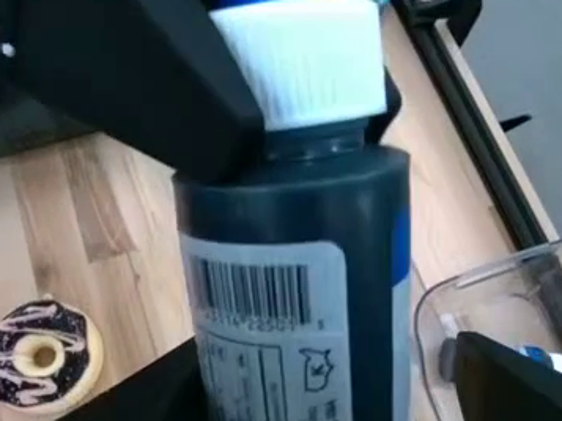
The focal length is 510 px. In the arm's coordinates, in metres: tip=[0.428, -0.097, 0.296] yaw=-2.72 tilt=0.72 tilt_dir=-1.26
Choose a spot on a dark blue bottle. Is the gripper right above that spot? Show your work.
Dark blue bottle: pixel (292, 339)
Spot straight below the gripper: (343, 351)
Error right in the image ≈ -0.015 m
Error up in the image ≈ -0.006 m (measured in the arm's xy plane; from this camera angle, the point appears above the landing spot)
Image right, in the arm's axes = (cos(yaw), sin(yaw)) = (cos(-2.72), sin(-2.72)) = (-0.912, -0.409)
Image up, in the arm's axes = (-sin(yaw), cos(yaw)) = (0.409, -0.912)
Move = error right × image right + error up × image up = -0.015 × (-0.912, -0.409) + (-0.006) × (0.409, -0.912) = (0.011, 0.012) m
New position = tip + move = (0.428, -0.097) + (0.011, 0.012) = (0.439, -0.085) m
Distance to move = √(0.011² + 0.012²) = 0.016 m
Lined up (within 0.02 m)? 0.016 < 0.02, so yes
